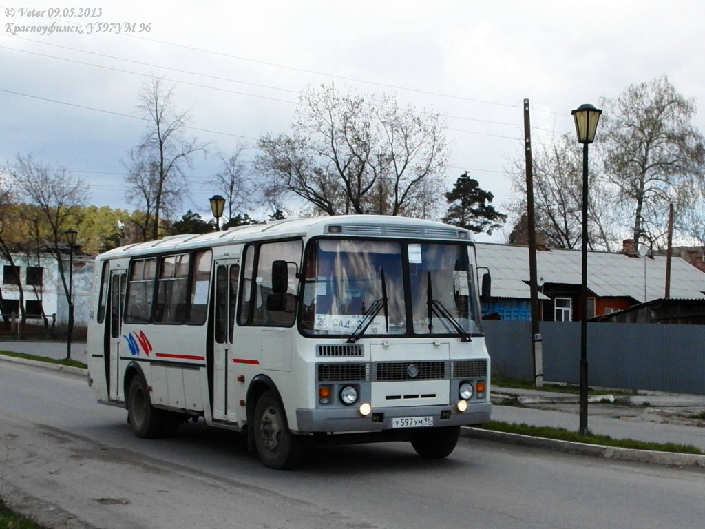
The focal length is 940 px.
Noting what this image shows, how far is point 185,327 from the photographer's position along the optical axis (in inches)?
517

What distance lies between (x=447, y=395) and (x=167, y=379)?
4631 mm

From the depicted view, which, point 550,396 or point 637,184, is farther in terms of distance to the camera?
point 637,184

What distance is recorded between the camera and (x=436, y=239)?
37.2 ft

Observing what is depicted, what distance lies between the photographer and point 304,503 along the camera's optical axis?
905 centimetres

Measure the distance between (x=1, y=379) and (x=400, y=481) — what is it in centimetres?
1971

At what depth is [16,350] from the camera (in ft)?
151

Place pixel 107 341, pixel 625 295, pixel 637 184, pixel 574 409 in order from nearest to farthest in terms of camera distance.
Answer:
pixel 107 341 < pixel 574 409 < pixel 625 295 < pixel 637 184

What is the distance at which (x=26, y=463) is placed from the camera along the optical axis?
11.6m

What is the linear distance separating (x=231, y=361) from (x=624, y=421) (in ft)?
29.9

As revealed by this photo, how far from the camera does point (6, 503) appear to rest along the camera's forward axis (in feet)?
29.1

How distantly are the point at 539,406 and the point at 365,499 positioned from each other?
12538 mm

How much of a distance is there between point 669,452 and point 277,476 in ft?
16.8

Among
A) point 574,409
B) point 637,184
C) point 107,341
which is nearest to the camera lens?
point 107,341

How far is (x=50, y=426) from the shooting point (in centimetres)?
1566

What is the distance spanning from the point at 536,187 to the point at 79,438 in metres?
55.5

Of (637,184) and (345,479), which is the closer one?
(345,479)

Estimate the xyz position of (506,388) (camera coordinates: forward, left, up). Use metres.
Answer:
(27.11, -4.44, -3.57)

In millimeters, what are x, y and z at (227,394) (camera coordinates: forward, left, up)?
(11883, 1581, -1642)

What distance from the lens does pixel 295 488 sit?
32.4 ft

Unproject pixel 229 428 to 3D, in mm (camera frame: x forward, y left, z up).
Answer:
(11852, 1550, -2063)

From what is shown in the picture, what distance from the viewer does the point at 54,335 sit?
6456cm

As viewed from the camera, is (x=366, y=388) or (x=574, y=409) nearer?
(x=366, y=388)
